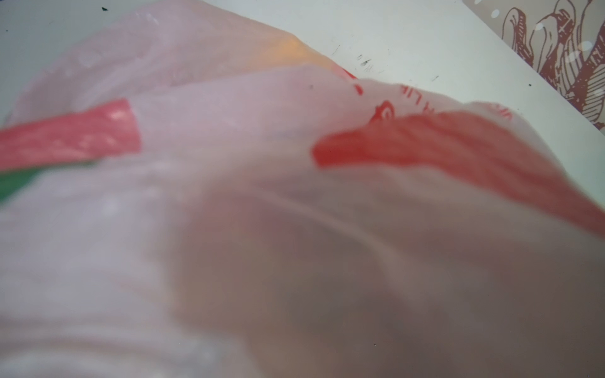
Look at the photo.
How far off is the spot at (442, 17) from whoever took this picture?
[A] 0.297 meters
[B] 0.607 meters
A
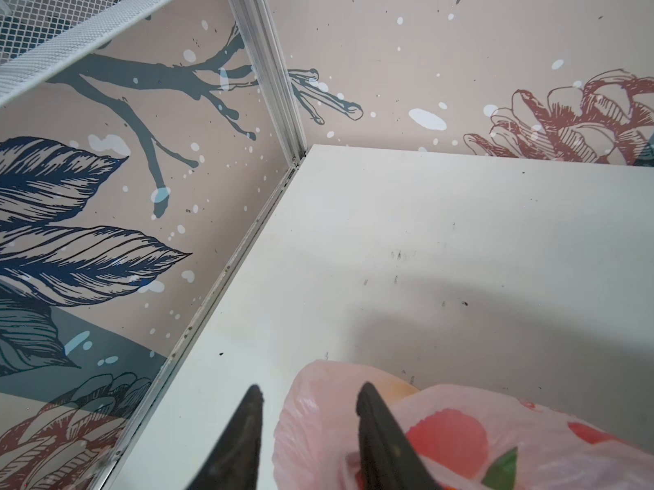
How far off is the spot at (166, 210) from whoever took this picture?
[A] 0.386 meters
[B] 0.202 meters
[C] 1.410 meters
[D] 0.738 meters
A
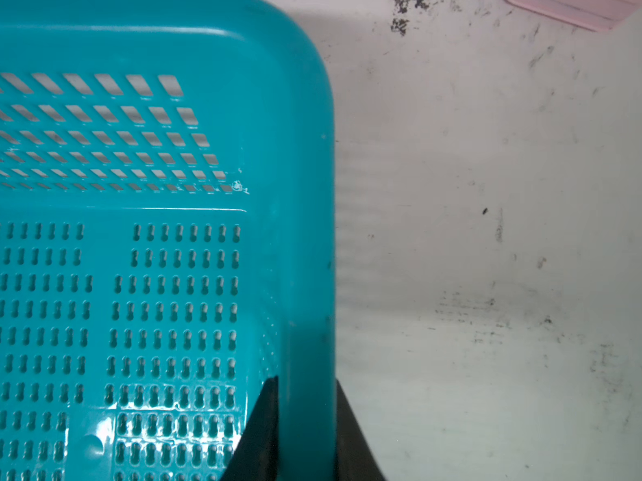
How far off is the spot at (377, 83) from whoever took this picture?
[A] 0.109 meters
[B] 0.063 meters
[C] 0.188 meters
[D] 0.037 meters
C
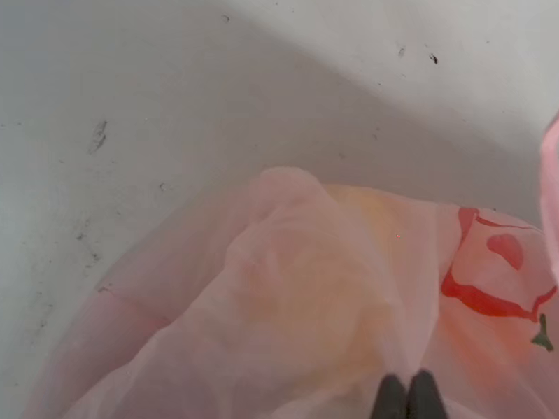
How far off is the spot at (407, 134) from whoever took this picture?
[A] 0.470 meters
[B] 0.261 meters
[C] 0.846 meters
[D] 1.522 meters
B
